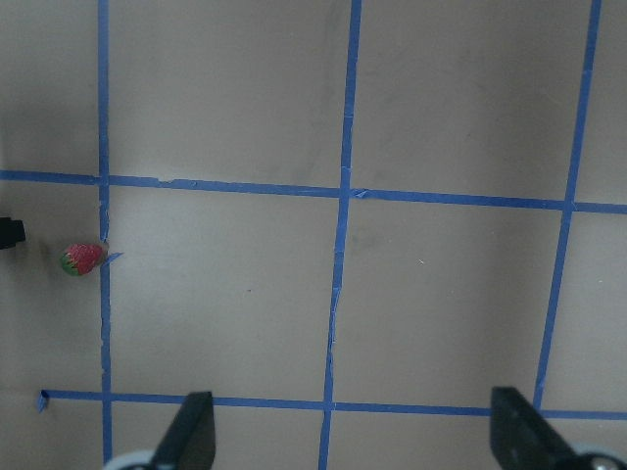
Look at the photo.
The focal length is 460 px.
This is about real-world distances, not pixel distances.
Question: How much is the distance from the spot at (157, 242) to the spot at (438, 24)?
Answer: roughly 35.6cm

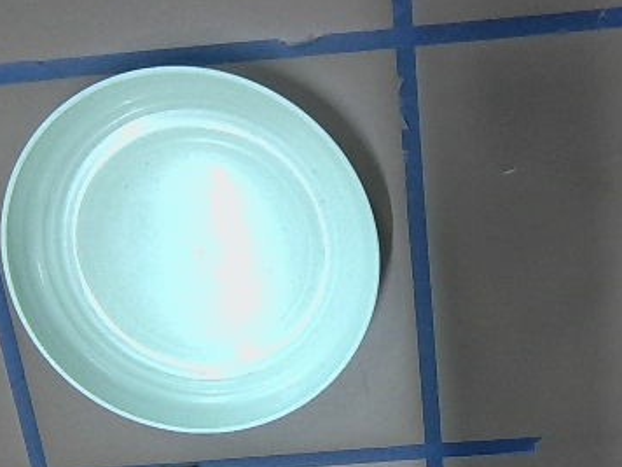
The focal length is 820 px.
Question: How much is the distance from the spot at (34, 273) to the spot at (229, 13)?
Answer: roughly 17.3cm

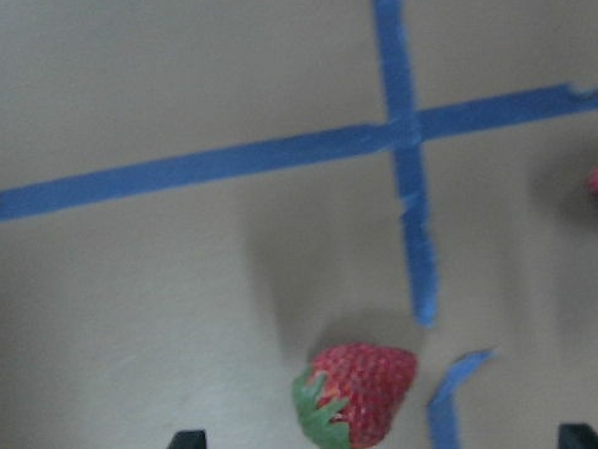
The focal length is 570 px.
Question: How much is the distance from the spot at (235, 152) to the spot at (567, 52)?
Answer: roughly 11.2cm

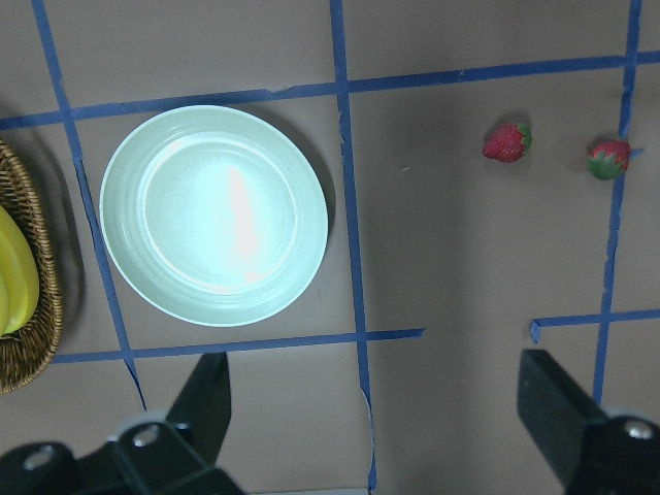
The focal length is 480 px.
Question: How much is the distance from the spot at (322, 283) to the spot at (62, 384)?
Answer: roughly 29.6cm

